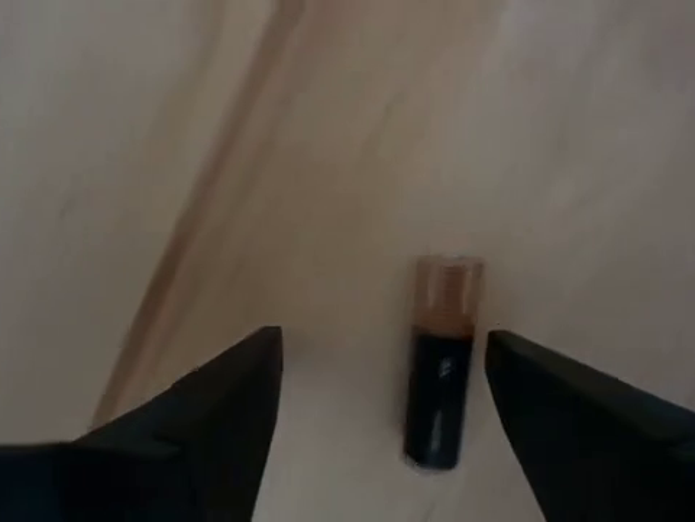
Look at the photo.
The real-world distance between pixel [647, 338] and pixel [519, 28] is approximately 8.3 centimeters.
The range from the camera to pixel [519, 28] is 10.7 centimeters.
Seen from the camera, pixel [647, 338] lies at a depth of 12.0 centimeters.
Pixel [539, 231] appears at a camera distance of 11.4 centimeters.
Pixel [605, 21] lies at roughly 10.8 centimeters from the camera.
